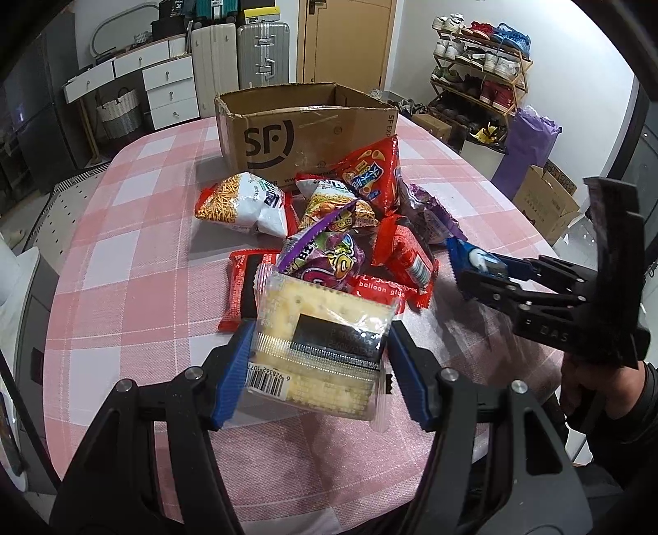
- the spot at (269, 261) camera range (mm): 201
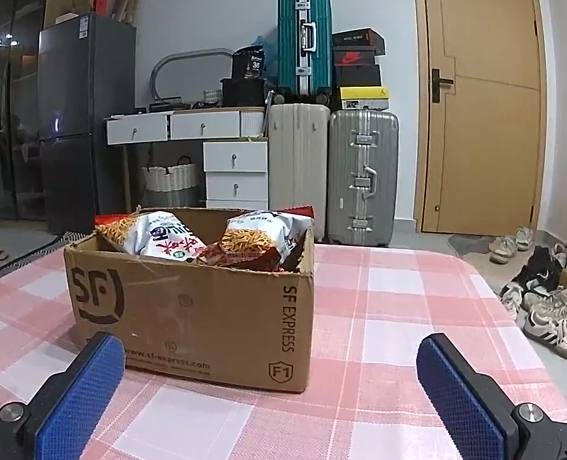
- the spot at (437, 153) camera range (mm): 2366
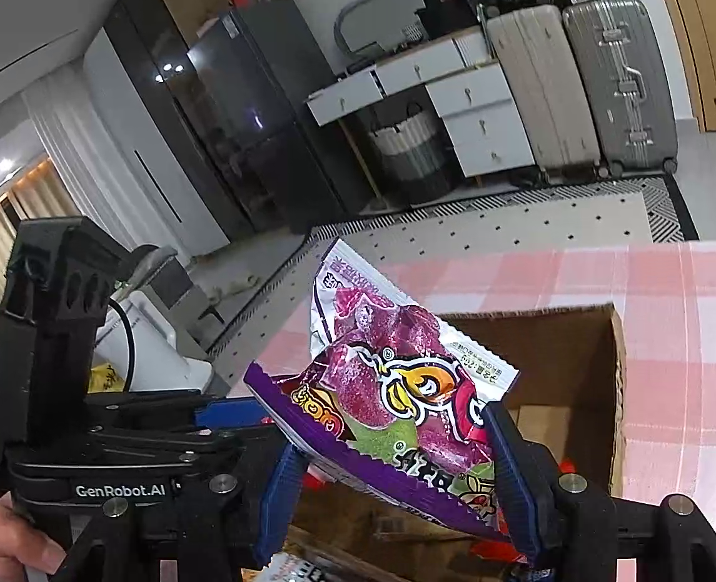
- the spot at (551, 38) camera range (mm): 1228
